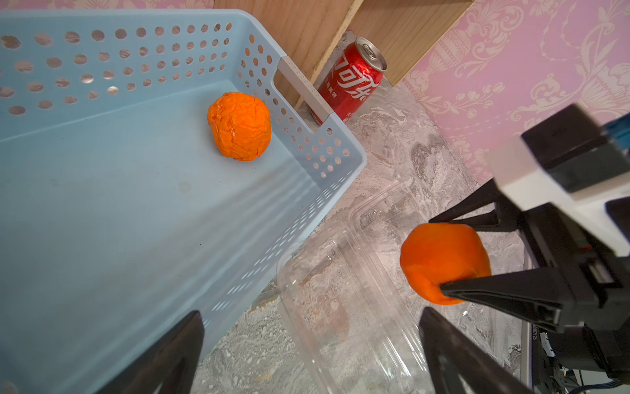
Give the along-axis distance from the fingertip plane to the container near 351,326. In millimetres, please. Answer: 96 mm
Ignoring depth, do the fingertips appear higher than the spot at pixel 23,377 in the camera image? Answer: yes
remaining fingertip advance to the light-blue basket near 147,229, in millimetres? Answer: 93 mm
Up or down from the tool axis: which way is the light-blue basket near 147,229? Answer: down
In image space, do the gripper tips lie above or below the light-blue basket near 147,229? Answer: below
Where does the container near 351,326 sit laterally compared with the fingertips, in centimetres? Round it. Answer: right: 4 cm
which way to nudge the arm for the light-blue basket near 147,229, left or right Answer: left
